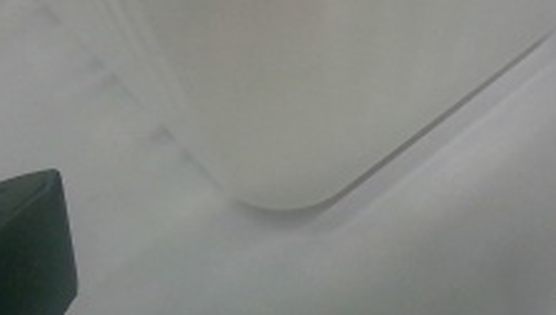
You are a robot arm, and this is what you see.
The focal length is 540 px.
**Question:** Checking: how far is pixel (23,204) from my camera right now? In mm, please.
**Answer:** 82

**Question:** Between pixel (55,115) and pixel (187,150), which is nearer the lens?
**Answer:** pixel (187,150)

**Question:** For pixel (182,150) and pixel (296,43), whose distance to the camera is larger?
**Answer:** pixel (182,150)

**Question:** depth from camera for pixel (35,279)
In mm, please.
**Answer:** 84

